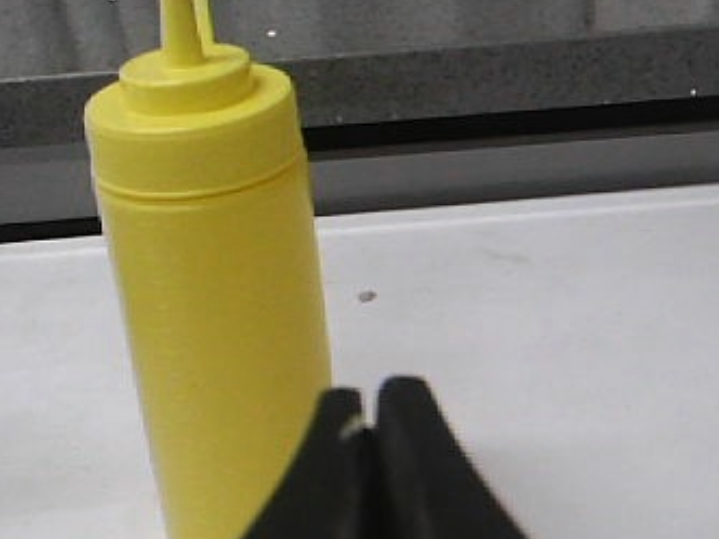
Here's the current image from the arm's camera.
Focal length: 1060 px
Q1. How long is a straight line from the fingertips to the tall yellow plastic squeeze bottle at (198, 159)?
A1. 18 centimeters

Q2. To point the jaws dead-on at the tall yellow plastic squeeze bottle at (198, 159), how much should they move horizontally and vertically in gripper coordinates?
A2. 5 centimeters left, 3 centimeters down

